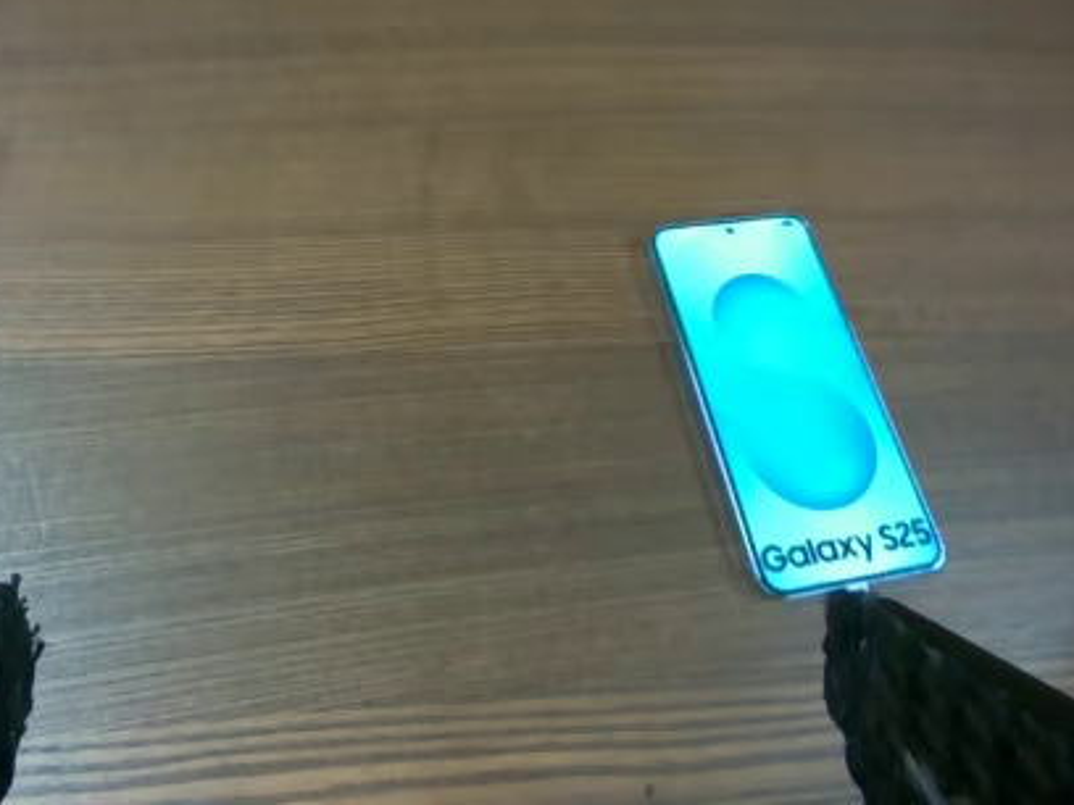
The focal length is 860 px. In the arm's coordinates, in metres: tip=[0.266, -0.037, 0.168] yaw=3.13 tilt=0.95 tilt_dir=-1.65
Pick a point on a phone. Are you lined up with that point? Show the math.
Phone: at (809, 459)
Where the gripper would land if lowered vertically: (380, 729)
Offset right in the image ≈ 0.150 m
Offset up in the image ≈ 0.091 m
Image right, in the arm's axes = (cos(yaw), sin(yaw)) = (cos(3.13), sin(3.13)) = (-1.000, 0.012)
Image up, in the arm's axes = (-sin(yaw), cos(yaw)) = (-0.012, -1.000)
Move = offset right · image right + offset up · image up = 0.150 · (-1.000, 0.012) + 0.091 · (-0.012, -1.000) = (-0.151, -0.089) m
New position = tip + move = (0.266, -0.037) + (-0.151, -0.089) = (0.115, -0.126) m
Length of the move = √((-0.151)² + (-0.089)²) = 0.175 m
Lined up (within 0.02 m)? 0.175 ≥ 0.02, so no
